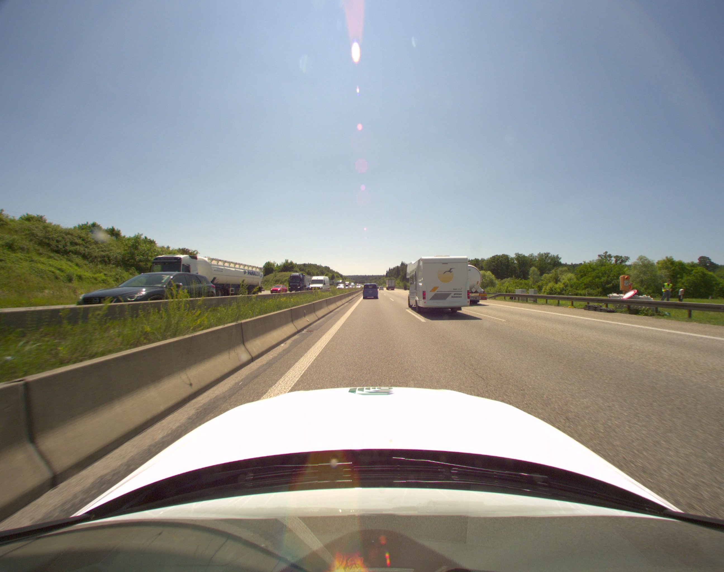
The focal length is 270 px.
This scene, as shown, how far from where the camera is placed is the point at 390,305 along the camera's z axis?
2106 centimetres

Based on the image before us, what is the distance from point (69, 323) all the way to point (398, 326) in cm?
829

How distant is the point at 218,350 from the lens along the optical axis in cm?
480

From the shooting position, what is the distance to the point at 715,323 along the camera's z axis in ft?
32.7

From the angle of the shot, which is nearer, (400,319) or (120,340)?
(120,340)

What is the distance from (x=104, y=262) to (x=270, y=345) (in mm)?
36052

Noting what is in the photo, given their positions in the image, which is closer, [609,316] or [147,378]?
[147,378]

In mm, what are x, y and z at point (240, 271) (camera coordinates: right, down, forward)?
(-13701, -1344, 29212)

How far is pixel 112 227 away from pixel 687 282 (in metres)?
98.5

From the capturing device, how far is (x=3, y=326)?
3.30 m

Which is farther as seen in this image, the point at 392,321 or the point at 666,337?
the point at 392,321

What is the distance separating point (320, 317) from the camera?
43.1 ft

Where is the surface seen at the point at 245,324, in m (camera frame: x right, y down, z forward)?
(-2.63, 0.87, 5.87)

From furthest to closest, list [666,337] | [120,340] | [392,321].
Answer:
1. [392,321]
2. [666,337]
3. [120,340]

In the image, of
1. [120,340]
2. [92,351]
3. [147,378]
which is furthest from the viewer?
[120,340]

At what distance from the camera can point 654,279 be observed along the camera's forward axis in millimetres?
52460

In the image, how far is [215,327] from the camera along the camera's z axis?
482cm

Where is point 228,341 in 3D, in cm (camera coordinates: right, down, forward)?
(-262, 106, 511)

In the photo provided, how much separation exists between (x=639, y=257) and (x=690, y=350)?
69650 mm

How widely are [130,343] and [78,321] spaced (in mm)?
1566

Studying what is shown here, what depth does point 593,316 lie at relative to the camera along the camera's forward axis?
40.0 feet

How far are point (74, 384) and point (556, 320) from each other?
1364 centimetres

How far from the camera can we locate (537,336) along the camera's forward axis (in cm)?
772
